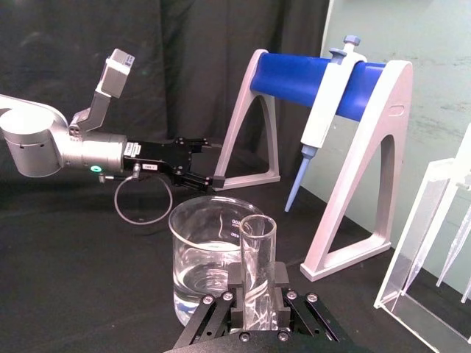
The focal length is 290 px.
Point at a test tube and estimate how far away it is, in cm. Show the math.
Location: (257, 232)
Edge pixels: (242, 272), (274, 272)
Size in the image = 274 - 242 = 32 px
Actual size: about 1.5 cm
Depth = focal length * actual size / size in the image = 290 * 1.5 / 32 = 13.6 cm
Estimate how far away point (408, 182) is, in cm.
74.1
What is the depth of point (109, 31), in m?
0.72
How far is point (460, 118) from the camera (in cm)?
61.8
